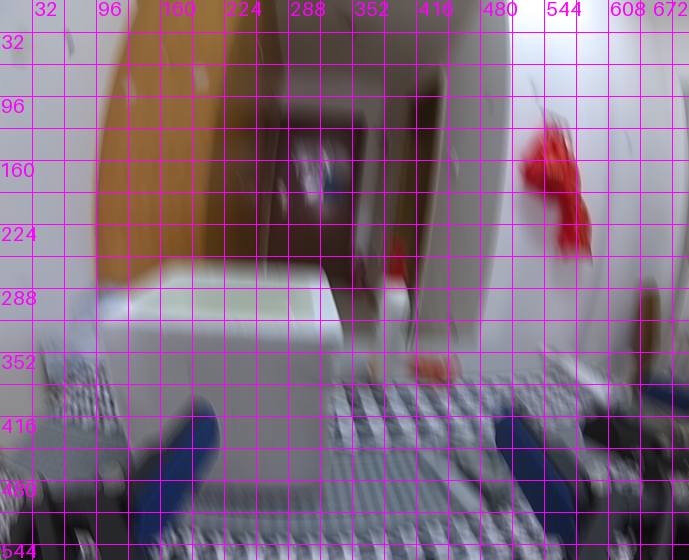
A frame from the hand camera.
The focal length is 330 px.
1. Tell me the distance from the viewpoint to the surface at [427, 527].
Around 21.8 cm
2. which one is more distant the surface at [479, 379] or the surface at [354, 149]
The surface at [354, 149]
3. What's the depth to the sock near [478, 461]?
Around 26.9 cm
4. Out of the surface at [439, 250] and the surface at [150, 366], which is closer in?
The surface at [150, 366]
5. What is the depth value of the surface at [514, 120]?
Around 127.9 cm
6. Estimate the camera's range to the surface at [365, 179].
Around 386.4 cm
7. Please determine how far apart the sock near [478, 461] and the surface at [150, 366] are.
Around 29.7 cm
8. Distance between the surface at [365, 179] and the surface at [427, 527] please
Around 391.2 cm
